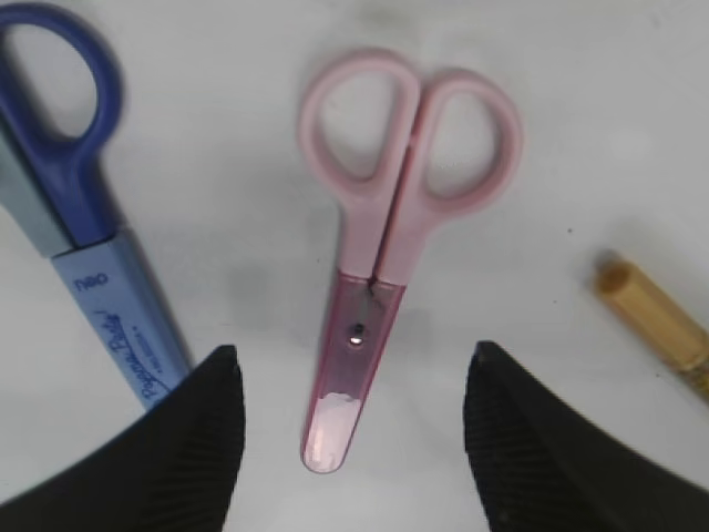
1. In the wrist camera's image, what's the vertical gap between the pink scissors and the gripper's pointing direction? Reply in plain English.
The vertical component of the pink scissors's offset from the gripper axis, in the wrist image, is 2.3 centimeters up.
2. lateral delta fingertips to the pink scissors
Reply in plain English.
The left/right gap between the gripper fingers and the pink scissors measures 0.8 centimeters to the right.
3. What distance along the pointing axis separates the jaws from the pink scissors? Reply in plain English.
The forward offset of the pink scissors from the gripper's fingertips along the gripper's axis is 2.4 centimeters.
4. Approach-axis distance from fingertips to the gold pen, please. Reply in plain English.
Only counting the approach direction, the gold pen is forward of the fingertip plane by 1.7 centimeters.
